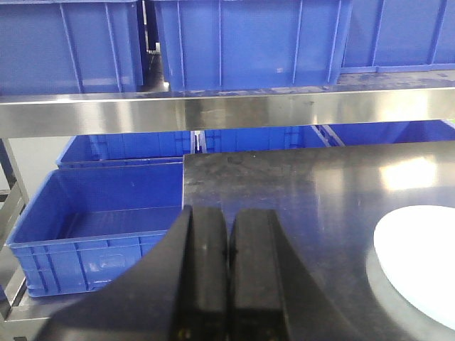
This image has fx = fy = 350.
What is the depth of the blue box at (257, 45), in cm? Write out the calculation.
Actual size ≈ 31.9 cm
Edges: (161, 45), (344, 45)
Apparent size = 344 − 161 = 183 px
Depth = focal length × actual size / apparent size = 350 × 31.9 / 183 = 61.0 cm
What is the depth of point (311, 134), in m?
1.324
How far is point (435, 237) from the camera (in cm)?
42.7
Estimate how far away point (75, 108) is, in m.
0.569
